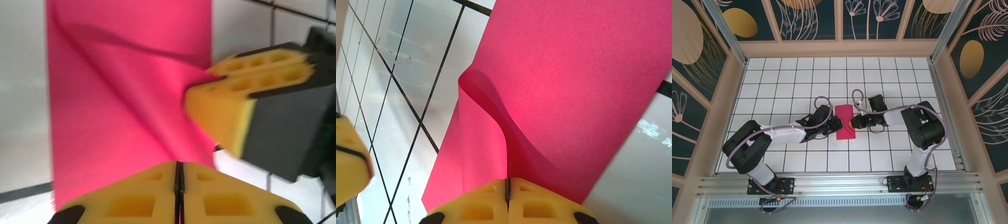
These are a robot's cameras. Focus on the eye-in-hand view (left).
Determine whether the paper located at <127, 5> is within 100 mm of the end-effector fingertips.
yes
